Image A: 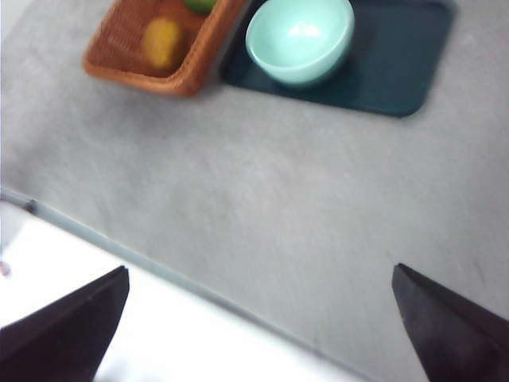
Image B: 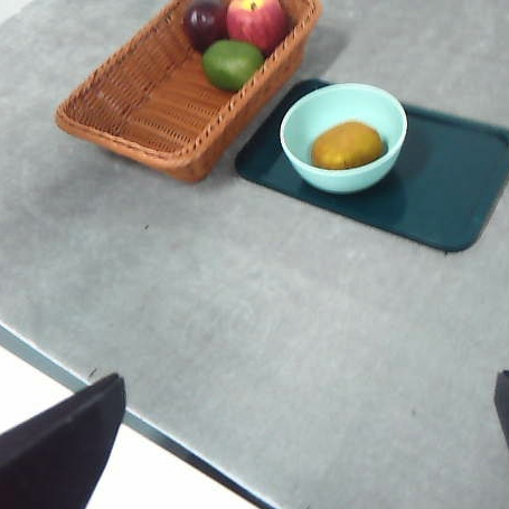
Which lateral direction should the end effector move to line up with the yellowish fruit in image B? right
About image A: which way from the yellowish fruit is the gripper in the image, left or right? right
